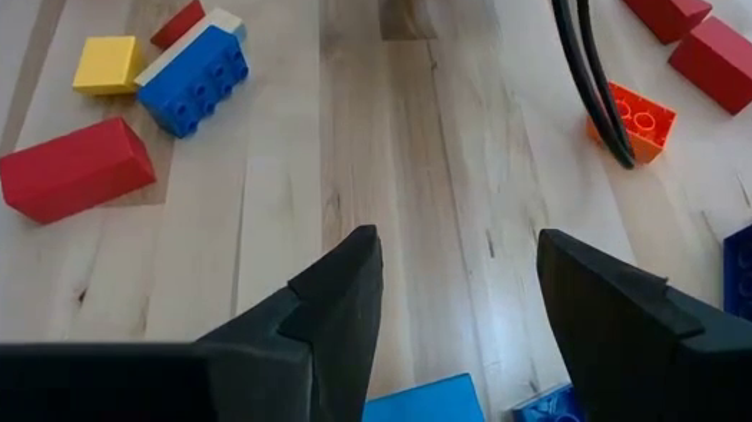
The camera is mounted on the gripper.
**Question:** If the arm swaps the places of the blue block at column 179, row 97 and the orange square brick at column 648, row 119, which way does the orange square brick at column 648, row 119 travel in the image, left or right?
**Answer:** left

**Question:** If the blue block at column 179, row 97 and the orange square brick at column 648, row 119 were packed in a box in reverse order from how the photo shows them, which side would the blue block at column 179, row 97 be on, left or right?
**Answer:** right

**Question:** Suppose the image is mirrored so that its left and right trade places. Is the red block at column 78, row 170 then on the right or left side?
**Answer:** right

